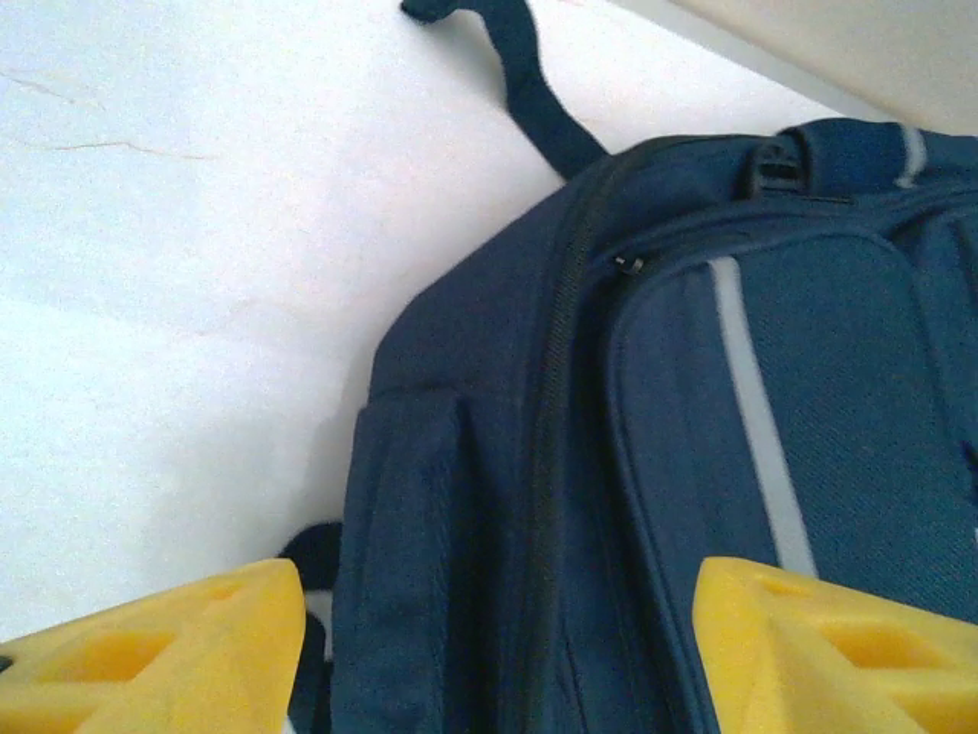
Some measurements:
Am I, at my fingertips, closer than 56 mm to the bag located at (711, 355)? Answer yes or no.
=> No.
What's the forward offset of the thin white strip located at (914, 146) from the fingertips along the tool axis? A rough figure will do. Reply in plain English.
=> I'd say 228 mm.
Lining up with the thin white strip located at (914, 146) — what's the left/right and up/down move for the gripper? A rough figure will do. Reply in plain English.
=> Move 196 mm right and 44 mm up.
